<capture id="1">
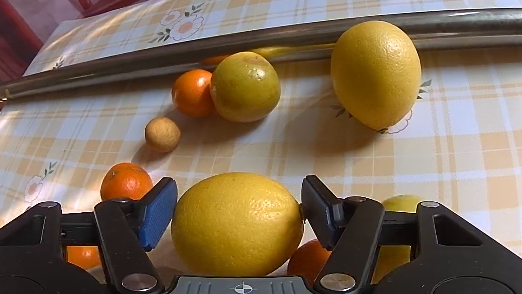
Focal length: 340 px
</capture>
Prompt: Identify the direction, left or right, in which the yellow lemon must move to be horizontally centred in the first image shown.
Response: Left.

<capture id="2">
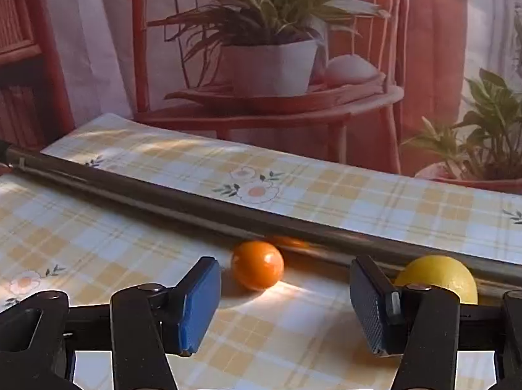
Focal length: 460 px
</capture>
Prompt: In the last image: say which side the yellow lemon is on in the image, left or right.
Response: Right.

